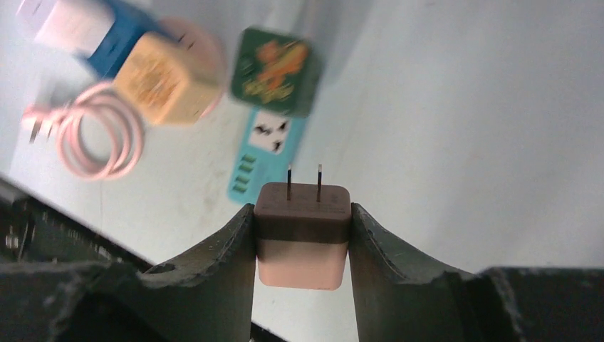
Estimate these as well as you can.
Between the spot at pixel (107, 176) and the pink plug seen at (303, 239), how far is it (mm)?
approximately 335 mm
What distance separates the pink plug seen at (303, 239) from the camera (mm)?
approximately 126 mm
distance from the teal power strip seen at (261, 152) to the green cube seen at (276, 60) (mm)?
approximately 99 mm
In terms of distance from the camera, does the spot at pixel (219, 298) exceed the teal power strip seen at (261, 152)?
no
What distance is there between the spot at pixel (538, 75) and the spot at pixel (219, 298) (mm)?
approximately 315 mm
